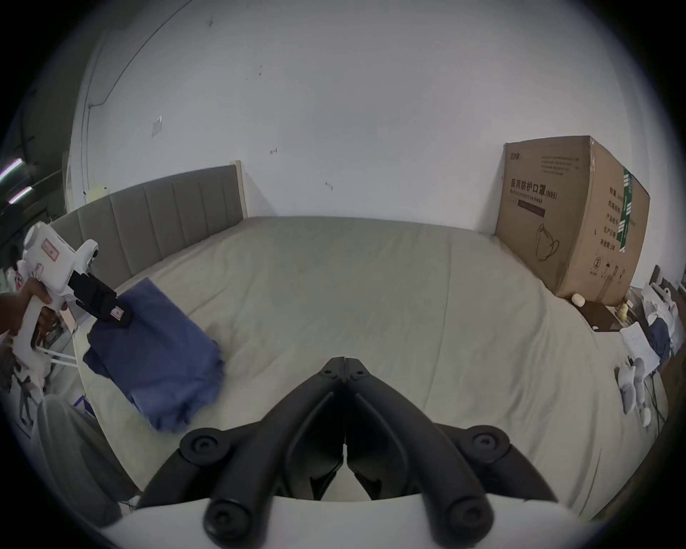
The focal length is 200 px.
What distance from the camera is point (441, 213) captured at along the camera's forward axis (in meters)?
0.95

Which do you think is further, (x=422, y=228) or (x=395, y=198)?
(x=395, y=198)

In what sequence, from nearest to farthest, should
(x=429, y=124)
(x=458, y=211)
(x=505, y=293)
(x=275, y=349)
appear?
(x=275, y=349)
(x=505, y=293)
(x=429, y=124)
(x=458, y=211)

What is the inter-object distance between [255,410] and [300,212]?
3.591 feet

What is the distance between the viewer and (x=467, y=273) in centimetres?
50.8

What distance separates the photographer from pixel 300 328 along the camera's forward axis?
0.35 meters

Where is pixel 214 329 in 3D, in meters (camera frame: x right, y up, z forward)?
(-0.247, -0.105, 0.332)

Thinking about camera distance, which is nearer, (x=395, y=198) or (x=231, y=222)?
(x=395, y=198)

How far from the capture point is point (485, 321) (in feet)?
1.10

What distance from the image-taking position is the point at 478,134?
27.28 inches

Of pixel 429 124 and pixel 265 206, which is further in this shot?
pixel 265 206

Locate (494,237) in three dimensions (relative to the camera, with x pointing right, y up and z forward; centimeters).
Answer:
(75.6, 18.5, 81.9)

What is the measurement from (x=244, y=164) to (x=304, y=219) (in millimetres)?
586

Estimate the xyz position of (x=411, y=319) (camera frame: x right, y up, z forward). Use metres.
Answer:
(0.127, -0.083, 0.359)

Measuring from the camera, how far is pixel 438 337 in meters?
0.32

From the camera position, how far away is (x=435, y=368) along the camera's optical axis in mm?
262

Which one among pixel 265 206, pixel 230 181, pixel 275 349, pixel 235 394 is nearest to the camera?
pixel 235 394

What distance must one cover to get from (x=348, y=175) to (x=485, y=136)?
0.76m

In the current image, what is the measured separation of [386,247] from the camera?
66.7 cm

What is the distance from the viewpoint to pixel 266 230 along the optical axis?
88.4 cm

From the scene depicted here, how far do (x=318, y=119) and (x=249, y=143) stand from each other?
469 millimetres

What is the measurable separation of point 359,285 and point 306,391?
39.1 centimetres

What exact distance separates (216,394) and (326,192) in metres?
1.04
